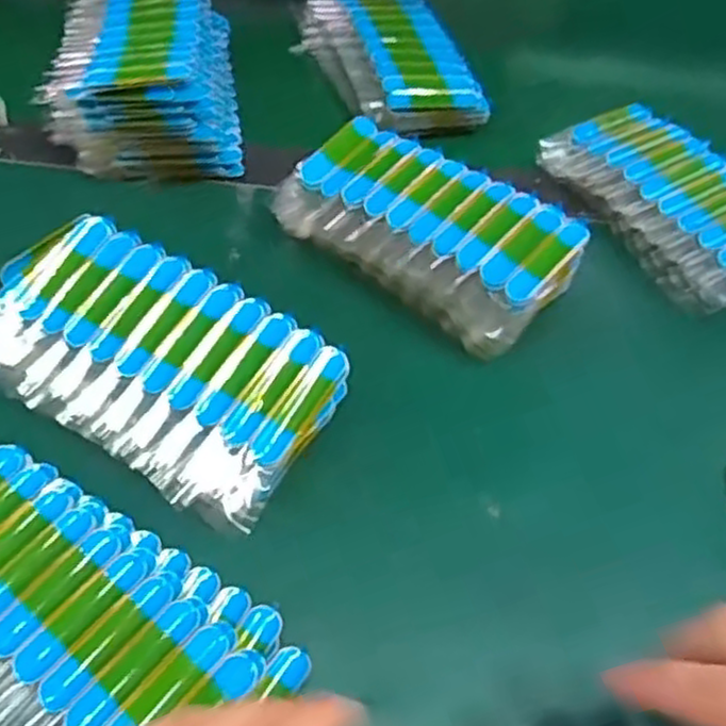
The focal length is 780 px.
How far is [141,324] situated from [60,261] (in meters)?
0.066

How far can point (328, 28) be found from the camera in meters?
0.575

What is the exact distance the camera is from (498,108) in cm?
203.1

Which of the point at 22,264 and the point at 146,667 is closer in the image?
the point at 146,667

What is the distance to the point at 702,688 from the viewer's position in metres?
0.228

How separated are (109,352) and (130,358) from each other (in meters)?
0.011

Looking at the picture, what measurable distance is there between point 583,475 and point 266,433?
15.8 cm

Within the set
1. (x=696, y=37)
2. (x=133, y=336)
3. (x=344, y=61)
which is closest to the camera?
(x=133, y=336)

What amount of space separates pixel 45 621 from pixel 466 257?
0.262m

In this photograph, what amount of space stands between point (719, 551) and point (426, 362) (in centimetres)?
16.2

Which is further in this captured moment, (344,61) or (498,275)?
(344,61)

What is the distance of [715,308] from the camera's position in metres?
0.442

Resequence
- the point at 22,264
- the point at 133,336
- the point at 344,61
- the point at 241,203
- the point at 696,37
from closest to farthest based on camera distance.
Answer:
1. the point at 133,336
2. the point at 22,264
3. the point at 241,203
4. the point at 344,61
5. the point at 696,37

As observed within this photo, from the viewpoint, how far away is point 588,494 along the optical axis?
382mm

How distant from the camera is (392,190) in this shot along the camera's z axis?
1.442 feet

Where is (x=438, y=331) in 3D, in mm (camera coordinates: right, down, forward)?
(38, -16, 421)

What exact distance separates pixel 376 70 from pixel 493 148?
5.280 feet

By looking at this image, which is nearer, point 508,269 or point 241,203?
point 508,269

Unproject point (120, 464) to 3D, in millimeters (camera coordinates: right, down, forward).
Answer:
(-112, 47, 349)

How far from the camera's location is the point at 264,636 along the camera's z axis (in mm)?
301

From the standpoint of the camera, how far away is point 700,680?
230 mm

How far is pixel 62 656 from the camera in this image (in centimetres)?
28.8

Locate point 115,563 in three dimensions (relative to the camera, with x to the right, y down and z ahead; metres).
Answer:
(-0.102, 0.083, 0.311)
